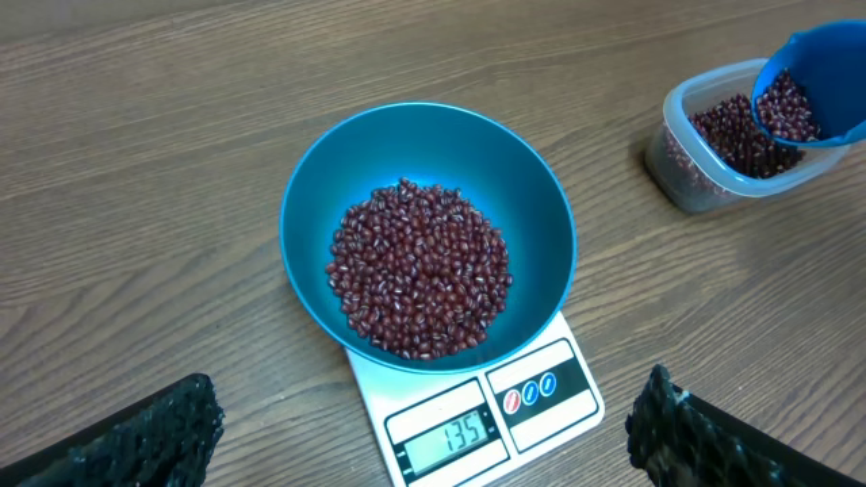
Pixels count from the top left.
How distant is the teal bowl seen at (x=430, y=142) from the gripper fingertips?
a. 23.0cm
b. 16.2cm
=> a.
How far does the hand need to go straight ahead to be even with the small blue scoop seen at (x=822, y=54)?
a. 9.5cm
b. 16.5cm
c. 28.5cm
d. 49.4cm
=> c.
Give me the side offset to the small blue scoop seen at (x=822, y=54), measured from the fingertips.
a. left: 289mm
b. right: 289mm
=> b.
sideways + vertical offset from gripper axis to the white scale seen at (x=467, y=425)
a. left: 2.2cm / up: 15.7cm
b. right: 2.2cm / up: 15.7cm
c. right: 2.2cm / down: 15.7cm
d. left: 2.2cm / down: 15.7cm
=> c.
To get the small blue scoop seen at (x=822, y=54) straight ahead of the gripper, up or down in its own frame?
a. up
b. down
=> a.
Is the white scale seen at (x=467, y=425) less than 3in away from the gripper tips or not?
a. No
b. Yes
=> a.
